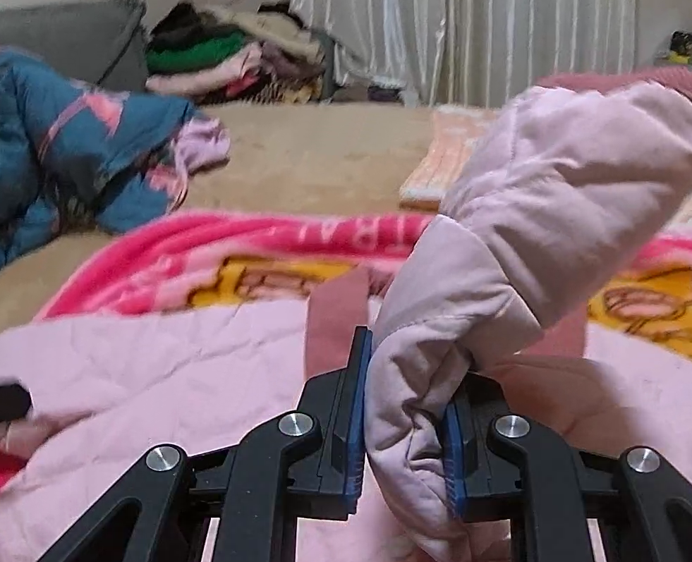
Input: please estimate depth for the point at x=101, y=283
Report lengths in mm.
Output: 502 mm
Input: please estimate depth for the point at x=549, y=35
Report lengths in mm.
Output: 2015 mm
Input: please estimate depth for the point at x=494, y=394
Report lengths in mm.
Output: 87 mm
Input: please estimate depth for the point at x=606, y=33
Report lengths in mm.
Output: 1889 mm
Input: please estimate depth for the point at x=243, y=80
Report lengths in mm.
Output: 1768 mm
Input: please estimate depth for the point at x=683, y=241
Report lengths in mm.
Output: 433 mm
Input: how far away is the point at x=213, y=460 from the camera in this shot
Report lengths in mm.
Output: 78 mm
